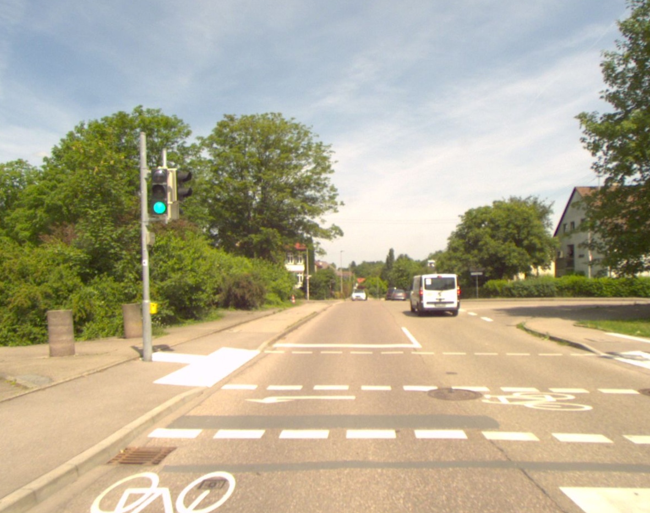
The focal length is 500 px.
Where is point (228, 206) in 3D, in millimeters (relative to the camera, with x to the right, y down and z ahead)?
(-8621, -4404, 45778)

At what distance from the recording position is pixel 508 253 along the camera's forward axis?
1777 inches

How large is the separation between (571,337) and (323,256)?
27.8 metres

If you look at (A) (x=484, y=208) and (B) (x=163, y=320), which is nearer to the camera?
(B) (x=163, y=320)

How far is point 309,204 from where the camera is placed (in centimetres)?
4192

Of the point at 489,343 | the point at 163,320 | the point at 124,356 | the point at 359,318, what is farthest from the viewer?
the point at 359,318

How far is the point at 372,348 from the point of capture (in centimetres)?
1260

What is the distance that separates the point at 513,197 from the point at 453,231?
1217 centimetres

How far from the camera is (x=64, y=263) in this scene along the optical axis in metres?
15.7

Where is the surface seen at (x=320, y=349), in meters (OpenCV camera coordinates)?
(-0.11, 2.41, 12.76)

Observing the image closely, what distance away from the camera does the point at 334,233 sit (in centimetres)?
4183

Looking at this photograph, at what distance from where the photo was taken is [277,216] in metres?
42.3

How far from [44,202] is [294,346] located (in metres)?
42.1

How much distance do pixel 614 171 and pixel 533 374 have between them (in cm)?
1513

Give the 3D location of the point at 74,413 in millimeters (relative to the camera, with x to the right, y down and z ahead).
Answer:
(-3099, 1950, 6126)

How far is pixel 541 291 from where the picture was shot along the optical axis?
42.8m

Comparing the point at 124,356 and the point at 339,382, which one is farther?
the point at 124,356

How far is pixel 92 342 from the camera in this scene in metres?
14.5

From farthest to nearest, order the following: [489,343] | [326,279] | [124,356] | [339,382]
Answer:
1. [326,279]
2. [489,343]
3. [124,356]
4. [339,382]

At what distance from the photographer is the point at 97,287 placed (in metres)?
16.3

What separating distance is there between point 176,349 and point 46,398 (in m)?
4.75

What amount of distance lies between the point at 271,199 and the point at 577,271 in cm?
3278

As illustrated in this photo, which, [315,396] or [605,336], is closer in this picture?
[315,396]
